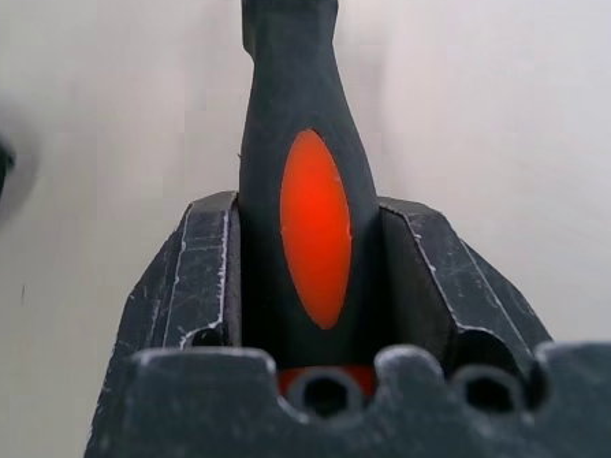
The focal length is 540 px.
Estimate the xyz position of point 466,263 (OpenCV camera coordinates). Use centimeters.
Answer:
(2.0, 0.4, 7.0)

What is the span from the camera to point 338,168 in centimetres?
8.4

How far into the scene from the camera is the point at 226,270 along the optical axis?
67 mm

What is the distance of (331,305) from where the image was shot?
0.077m

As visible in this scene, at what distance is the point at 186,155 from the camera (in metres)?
0.133

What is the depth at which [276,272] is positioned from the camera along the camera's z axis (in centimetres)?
7.8

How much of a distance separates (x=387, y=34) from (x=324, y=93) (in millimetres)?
72

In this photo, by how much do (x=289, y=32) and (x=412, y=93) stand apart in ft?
0.188

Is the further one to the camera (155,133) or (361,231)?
(155,133)

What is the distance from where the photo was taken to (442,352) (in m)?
0.064

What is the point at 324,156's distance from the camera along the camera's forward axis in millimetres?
84

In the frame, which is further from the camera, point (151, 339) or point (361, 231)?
point (361, 231)

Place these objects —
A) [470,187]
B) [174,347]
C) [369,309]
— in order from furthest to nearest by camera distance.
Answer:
[470,187], [369,309], [174,347]

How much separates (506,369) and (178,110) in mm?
106

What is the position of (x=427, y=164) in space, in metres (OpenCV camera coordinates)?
(0.029, -0.016, 0.131)

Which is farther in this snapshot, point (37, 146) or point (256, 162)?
point (37, 146)

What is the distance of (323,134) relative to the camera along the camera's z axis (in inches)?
3.37

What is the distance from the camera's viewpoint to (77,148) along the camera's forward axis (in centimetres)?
13.5

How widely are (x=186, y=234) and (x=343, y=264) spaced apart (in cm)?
2.3

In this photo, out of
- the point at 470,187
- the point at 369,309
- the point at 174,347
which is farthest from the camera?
the point at 470,187

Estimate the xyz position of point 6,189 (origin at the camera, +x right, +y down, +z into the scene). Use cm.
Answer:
(-7.4, -1.0, 13.0)
